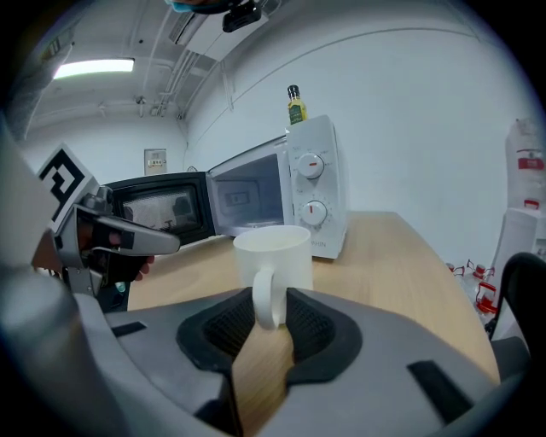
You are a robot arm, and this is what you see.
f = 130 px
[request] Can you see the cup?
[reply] Yes.
